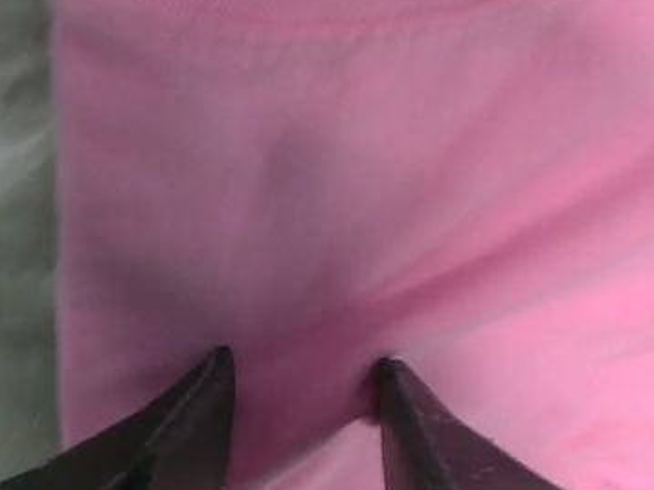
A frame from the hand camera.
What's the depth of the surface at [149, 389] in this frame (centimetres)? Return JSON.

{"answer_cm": 14.6}

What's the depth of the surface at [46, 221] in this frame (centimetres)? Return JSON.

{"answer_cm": 12.2}

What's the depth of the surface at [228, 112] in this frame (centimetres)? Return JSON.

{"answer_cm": 12.2}

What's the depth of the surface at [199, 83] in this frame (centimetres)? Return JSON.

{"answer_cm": 11.8}

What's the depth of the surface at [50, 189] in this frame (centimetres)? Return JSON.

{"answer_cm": 12.0}

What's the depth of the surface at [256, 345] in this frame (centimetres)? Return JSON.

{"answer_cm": 15.0}

